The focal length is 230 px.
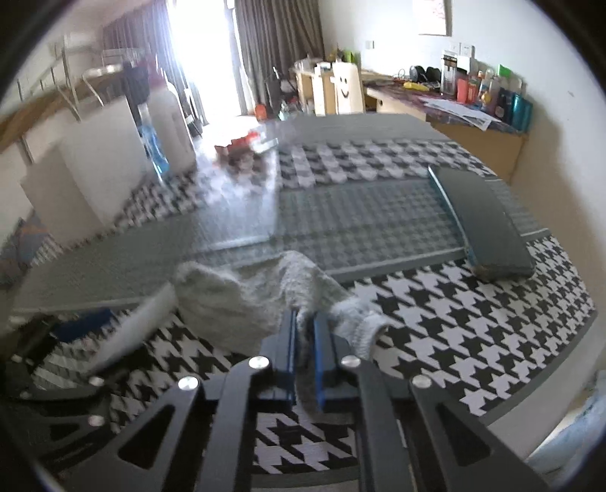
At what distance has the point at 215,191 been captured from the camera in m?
0.255

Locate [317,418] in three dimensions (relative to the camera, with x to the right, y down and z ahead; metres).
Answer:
(0.008, 0.085, 0.101)

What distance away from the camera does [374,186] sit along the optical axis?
229 millimetres

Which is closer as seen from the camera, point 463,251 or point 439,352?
point 439,352

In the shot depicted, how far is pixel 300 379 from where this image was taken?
0.103 m

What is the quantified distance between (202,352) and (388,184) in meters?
0.231

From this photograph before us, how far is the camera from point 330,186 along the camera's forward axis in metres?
0.234

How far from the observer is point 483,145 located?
492 millimetres

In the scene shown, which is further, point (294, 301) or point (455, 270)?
point (455, 270)

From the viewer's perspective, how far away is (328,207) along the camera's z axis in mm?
211

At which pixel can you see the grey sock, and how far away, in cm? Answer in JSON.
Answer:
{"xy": [243, 302], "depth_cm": 14.0}

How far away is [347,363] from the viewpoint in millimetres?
76

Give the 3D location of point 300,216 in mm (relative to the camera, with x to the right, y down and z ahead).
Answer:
(-2, -37, 206)

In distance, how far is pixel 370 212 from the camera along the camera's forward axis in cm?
20.1

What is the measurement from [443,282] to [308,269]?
0.328 feet

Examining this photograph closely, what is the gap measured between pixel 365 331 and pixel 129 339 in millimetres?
163

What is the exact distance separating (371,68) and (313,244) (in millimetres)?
2240

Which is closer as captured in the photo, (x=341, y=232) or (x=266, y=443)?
(x=266, y=443)
